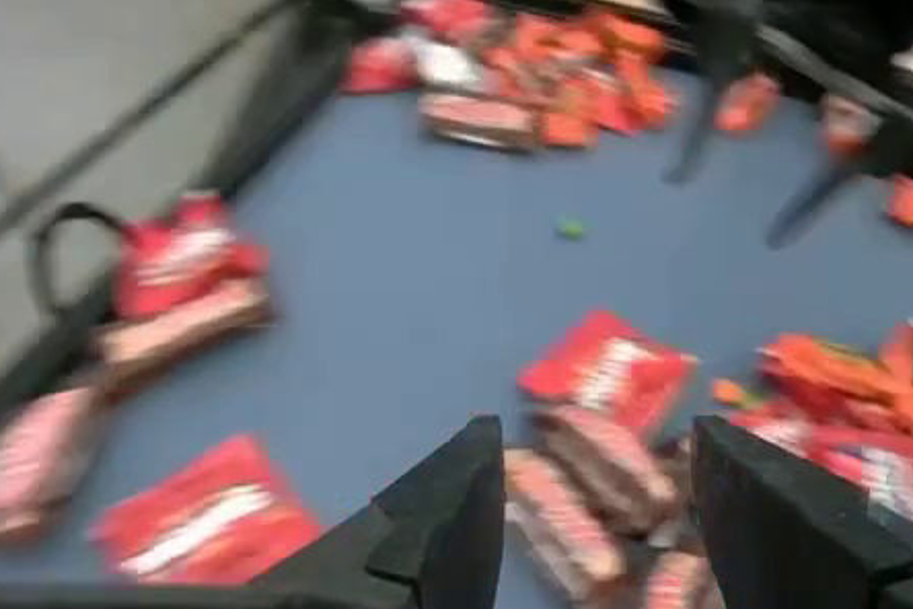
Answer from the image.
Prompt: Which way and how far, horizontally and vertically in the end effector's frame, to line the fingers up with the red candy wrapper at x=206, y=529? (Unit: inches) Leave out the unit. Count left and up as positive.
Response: 6.2, -4.9

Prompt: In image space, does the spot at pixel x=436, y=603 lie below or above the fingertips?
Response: below

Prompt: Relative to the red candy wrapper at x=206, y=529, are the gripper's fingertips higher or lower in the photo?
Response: higher

